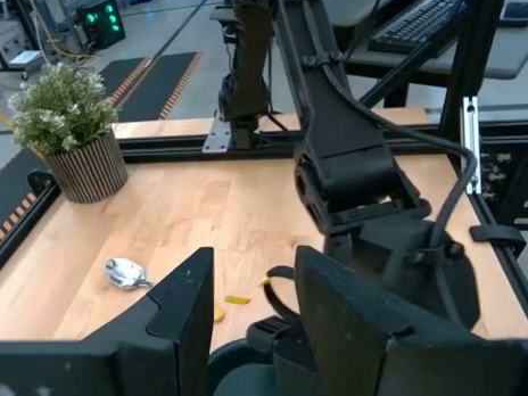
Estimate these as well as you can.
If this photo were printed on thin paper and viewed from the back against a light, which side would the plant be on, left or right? right
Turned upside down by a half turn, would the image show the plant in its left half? no
